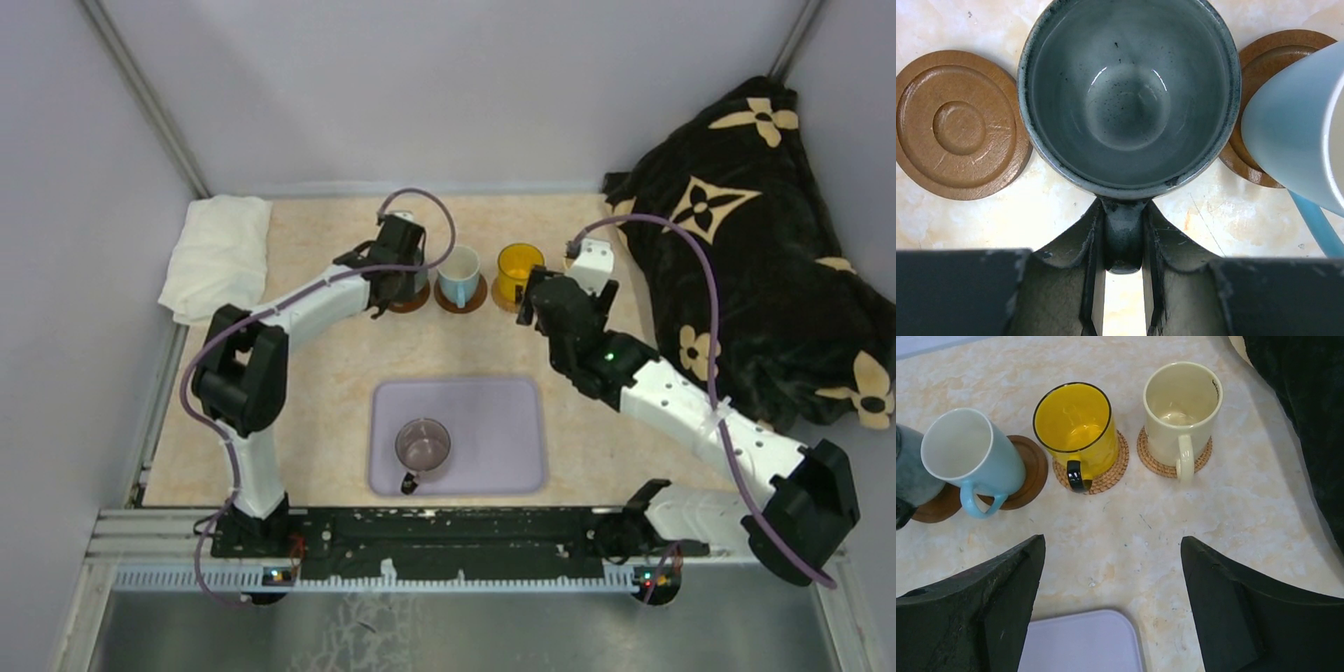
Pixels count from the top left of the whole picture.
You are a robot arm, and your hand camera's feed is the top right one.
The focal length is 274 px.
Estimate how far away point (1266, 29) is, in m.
0.192
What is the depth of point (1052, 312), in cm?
3.0
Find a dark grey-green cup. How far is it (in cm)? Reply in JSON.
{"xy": [1130, 91], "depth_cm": 12.6}
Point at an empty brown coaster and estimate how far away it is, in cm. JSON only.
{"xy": [959, 126], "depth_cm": 20.4}
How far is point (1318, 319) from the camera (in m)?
0.029
